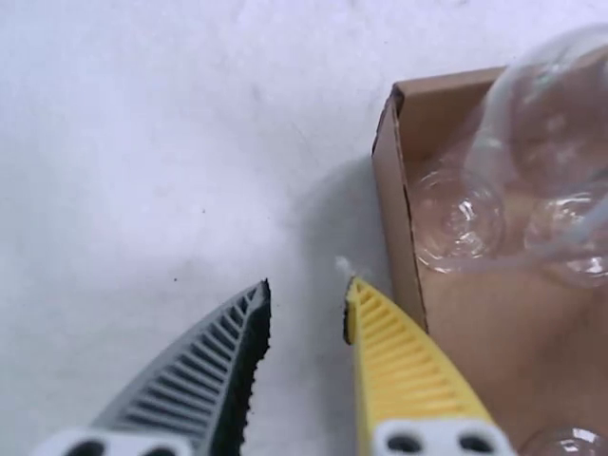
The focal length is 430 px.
So how far away from us is the spot at pixel (332, 328) in this picture, in centimeters? Answer in JSON. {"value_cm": 14.8}
how much further is the spot at pixel (350, 351) than the spot at pixel (467, 412) from the cam
(Unit: centimeters) Answer in JSON. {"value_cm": 6.6}
Which sits in front relative to the camera, the spot at pixel (91, 398) or the spot at pixel (424, 95)? Answer in JSON. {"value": "spot at pixel (424, 95)"}
What's the depth to the spot at pixel (341, 124), in centimeters? Answer in JSON. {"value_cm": 15.8}
